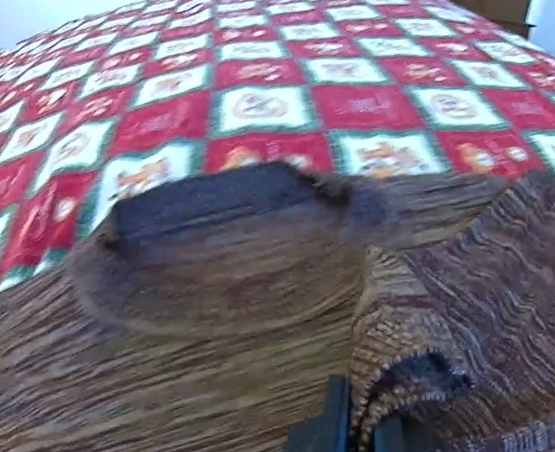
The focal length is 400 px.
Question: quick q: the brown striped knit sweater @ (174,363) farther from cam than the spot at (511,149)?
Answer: No

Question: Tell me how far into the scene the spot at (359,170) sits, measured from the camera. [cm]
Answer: 29.0

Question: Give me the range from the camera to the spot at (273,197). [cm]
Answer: 26.2

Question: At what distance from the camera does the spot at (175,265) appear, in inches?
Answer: 8.7

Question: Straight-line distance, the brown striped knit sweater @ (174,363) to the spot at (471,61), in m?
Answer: 0.521

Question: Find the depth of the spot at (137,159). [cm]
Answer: 31.5

